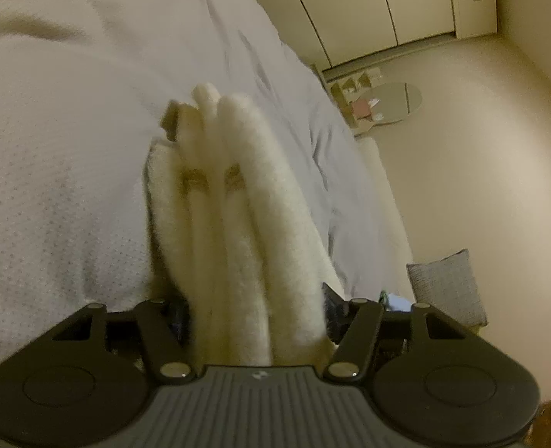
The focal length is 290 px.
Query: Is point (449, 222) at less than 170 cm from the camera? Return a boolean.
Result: true
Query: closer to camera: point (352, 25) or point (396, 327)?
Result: point (396, 327)
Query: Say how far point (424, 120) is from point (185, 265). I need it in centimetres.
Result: 181.4
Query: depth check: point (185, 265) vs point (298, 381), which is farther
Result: point (185, 265)
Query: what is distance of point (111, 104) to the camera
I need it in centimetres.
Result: 11.8
